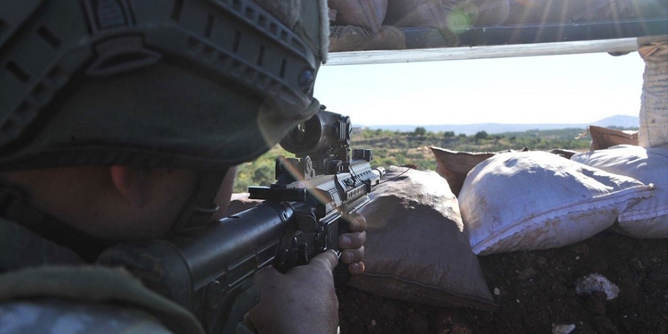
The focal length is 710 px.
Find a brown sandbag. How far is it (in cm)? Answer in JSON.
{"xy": [419, 243], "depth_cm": 184.7}
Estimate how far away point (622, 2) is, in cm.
188.4
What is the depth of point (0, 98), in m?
0.844
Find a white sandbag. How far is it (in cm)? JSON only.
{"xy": [541, 201], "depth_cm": 185.7}
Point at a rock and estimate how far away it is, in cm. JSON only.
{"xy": [596, 286], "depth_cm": 187.6}
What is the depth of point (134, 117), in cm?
88.4
